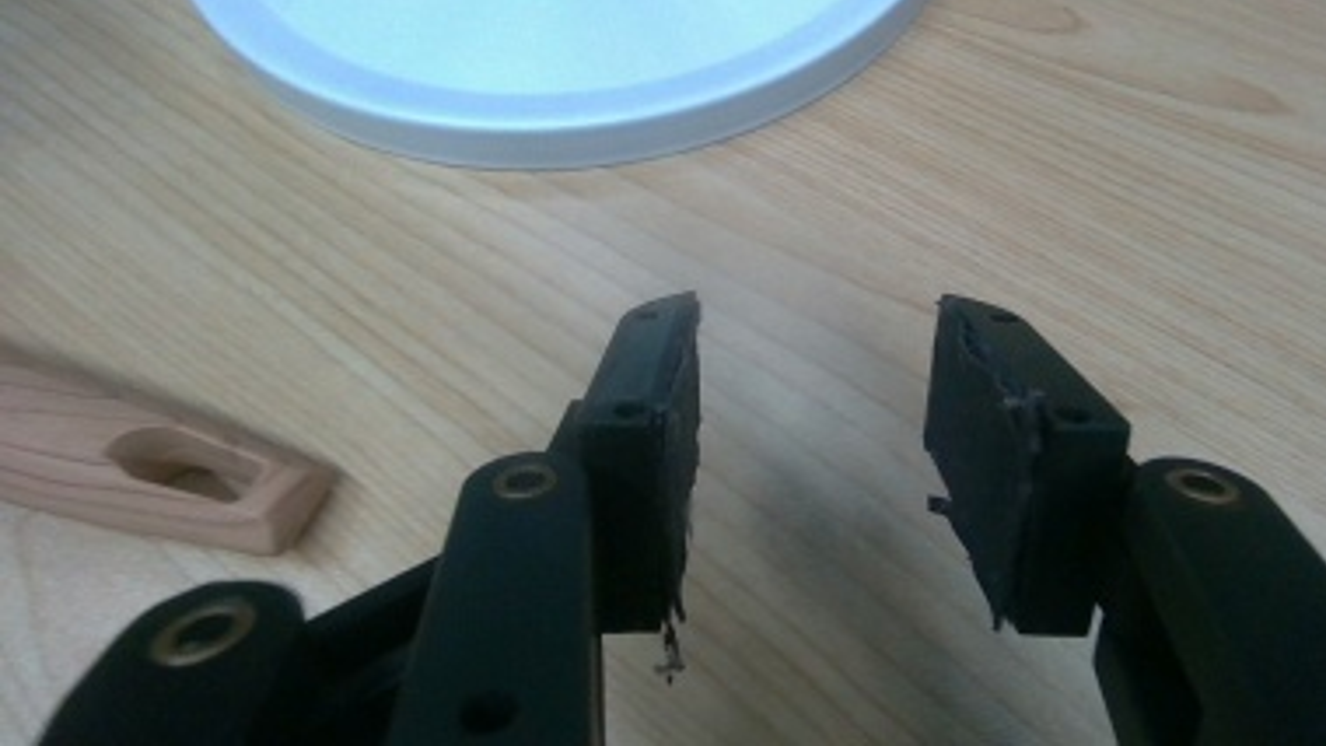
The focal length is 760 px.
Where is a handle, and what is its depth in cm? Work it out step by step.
Position in the image: (131, 467)
Opposite edges: (128, 530), (168, 410)
Apparent size = sqrt((168 - 128)^2 + (530 - 410)^2) = 126 px
Physical size: about 1.9 cm
Distance = focal length * physical size / apparent size = 760 * 1.9 / 126 = 11.5 cm
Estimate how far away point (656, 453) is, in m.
0.075
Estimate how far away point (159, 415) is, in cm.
12.6
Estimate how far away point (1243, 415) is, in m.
0.140
